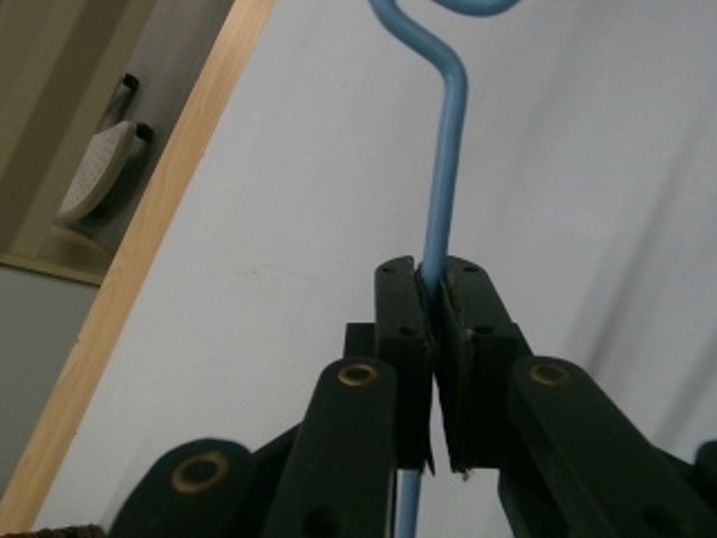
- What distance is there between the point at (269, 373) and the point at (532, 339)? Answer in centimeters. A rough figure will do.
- 13 cm
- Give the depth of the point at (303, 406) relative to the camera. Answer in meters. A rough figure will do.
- 0.22 m
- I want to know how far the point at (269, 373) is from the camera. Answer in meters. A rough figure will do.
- 0.23 m
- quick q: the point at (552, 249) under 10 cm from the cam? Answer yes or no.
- no
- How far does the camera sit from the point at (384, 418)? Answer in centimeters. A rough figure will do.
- 6 cm
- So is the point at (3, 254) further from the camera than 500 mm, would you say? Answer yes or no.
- yes
